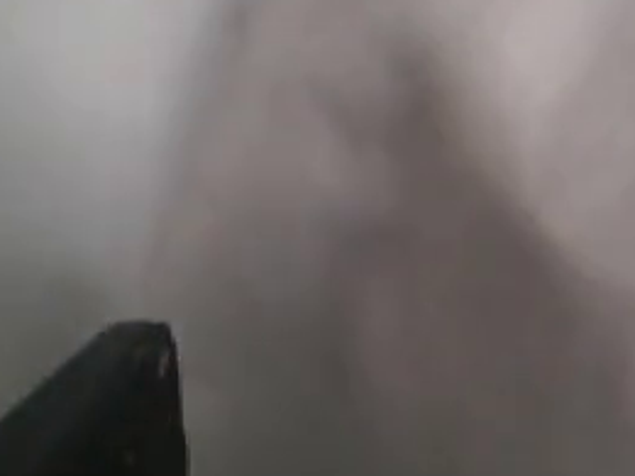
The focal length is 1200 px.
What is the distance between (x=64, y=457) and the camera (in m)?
0.094

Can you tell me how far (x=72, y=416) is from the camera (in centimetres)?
10.0

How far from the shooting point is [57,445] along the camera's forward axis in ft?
0.314

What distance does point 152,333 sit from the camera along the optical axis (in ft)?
0.382

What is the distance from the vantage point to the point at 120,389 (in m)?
0.105
